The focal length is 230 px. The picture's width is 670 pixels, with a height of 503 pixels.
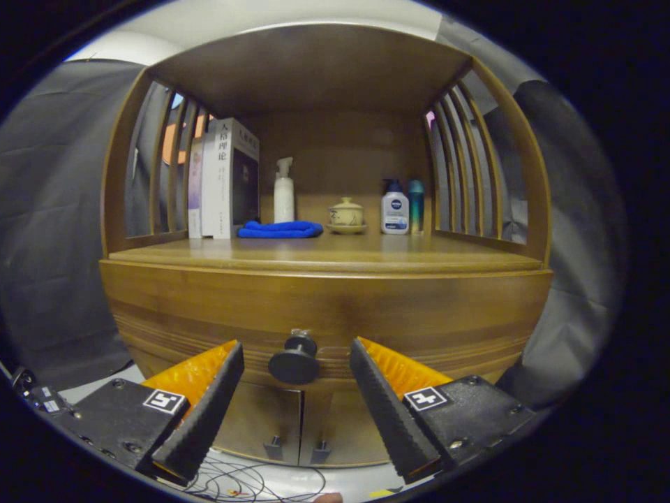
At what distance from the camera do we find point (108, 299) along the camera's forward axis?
0.581ft

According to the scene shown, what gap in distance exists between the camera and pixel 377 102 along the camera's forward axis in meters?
0.427

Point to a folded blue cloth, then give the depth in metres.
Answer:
[279, 229], 0.378 metres

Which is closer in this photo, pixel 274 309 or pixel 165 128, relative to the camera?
pixel 274 309

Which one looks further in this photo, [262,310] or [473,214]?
[473,214]

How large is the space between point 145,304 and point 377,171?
53.8 cm

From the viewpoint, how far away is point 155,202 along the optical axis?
27.8cm

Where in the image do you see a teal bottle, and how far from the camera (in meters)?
[416, 205], 0.500 meters

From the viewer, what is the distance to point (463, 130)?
301 mm

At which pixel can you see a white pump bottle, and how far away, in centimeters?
[285, 193], 46.7 centimeters

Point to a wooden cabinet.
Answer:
[326, 307]

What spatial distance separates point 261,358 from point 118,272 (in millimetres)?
211

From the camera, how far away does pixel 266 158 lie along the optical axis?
0.498 metres

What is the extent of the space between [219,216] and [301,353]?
0.333 m

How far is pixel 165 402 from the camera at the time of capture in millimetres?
46

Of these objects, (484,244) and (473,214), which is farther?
(473,214)

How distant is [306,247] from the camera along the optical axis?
26.6 cm

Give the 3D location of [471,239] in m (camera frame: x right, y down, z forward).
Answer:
(0.245, -0.025, 0.344)

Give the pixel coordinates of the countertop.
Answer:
(333, 251)

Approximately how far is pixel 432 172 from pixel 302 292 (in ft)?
1.601

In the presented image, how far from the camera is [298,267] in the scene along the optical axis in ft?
0.584

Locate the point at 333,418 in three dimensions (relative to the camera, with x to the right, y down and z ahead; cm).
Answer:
(1.1, 23.0, 19.8)
